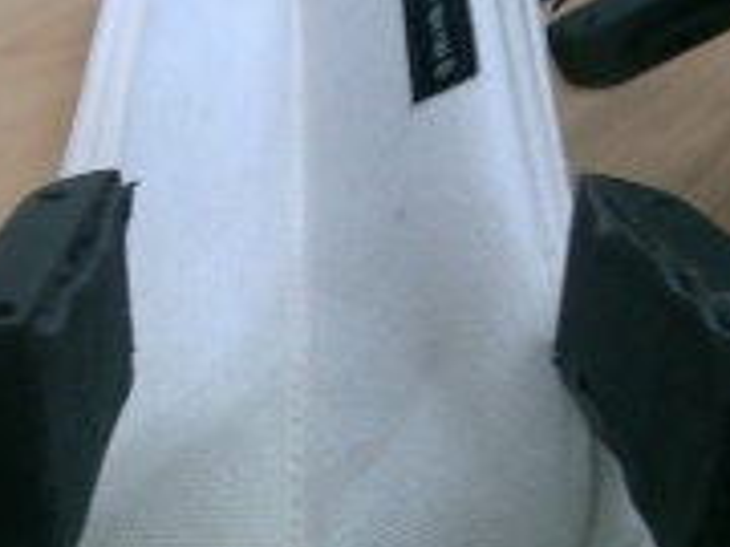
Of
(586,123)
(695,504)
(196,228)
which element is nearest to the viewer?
(695,504)

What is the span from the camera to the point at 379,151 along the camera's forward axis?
181 mm

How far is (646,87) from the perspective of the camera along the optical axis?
0.979 ft

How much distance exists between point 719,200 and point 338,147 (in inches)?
5.48

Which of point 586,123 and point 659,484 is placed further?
point 586,123

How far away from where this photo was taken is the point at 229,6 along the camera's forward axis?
22.9cm

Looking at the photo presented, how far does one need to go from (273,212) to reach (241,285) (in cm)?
2.1

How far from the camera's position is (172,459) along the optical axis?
0.137 metres

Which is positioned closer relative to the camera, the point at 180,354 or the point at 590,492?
the point at 590,492

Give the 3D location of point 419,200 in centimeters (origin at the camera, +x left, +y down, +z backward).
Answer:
(-1.0, -1.4, -16.7)

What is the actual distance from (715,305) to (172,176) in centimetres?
13.6

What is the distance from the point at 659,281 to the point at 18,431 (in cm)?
6.2

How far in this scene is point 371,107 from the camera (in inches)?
7.45

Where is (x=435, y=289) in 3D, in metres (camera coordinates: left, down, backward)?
(-0.012, 0.003, -0.150)

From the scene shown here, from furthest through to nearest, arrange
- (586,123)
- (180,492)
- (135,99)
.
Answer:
1. (586,123)
2. (135,99)
3. (180,492)

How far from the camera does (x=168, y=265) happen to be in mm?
177

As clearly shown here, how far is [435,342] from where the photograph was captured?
0.142 m

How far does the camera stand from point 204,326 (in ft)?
0.547

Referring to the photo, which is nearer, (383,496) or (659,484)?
(659,484)

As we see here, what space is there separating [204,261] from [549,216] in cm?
7.0

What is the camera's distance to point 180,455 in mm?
138

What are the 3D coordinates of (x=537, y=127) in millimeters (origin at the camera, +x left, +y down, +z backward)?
(-31, -27, -165)

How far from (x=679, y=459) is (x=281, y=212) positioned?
117 mm
